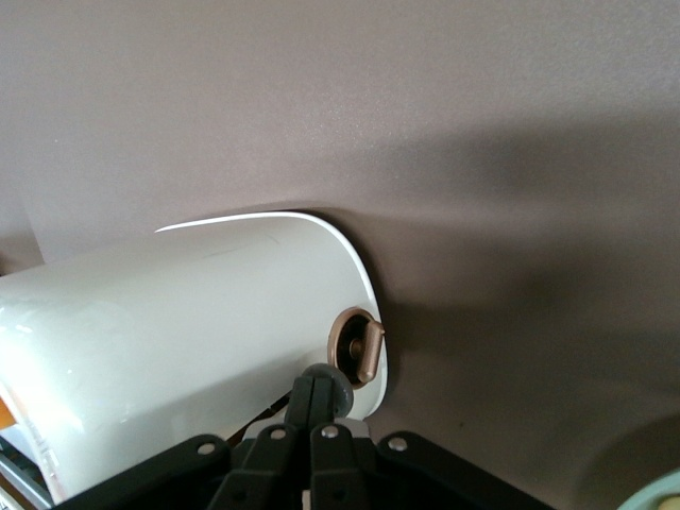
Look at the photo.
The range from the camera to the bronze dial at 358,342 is 20.2 cm.
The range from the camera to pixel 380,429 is 26.9 cm.
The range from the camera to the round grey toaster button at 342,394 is 14.7 cm.
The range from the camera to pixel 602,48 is 14.6 cm.
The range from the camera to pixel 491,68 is 16.9 cm.
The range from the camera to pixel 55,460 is 12.3 cm.
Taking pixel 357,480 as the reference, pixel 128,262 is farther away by 8.8 cm.
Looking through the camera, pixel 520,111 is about 16.7 cm away.
